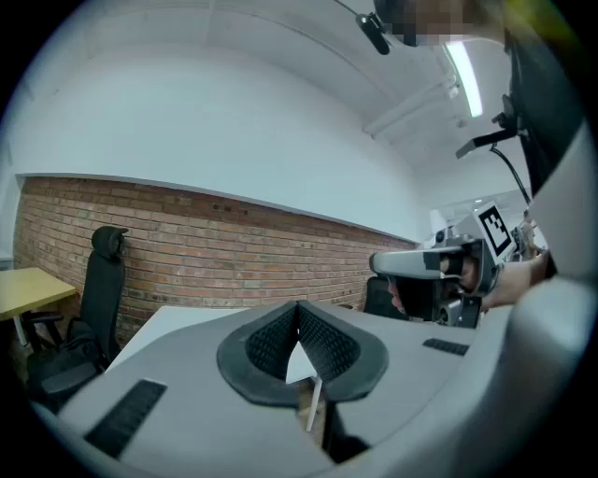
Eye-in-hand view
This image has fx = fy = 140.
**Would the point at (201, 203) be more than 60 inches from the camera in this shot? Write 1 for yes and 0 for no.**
0

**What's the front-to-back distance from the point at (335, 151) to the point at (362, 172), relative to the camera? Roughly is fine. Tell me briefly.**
7 inches.

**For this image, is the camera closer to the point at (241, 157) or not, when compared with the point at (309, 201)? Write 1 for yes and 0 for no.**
1

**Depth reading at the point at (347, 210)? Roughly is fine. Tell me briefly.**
45 inches or so.

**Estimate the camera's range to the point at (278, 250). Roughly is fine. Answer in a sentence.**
The depth is 38 inches.

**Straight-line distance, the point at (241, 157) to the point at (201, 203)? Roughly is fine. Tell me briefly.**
approx 14 inches

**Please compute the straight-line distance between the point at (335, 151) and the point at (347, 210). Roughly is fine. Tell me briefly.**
About 22 inches apart.

